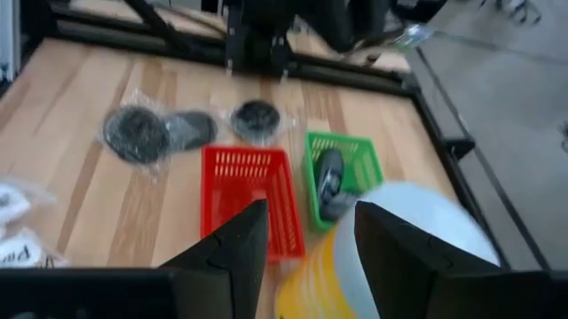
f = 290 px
As seen in the photo, from the green basket seen at x=361, y=174 the gripper is off to the left.
To place the red basket seen at x=245, y=173 at the green basket seen at x=361, y=174, the robot would have to move it horizontally to the right in the image.
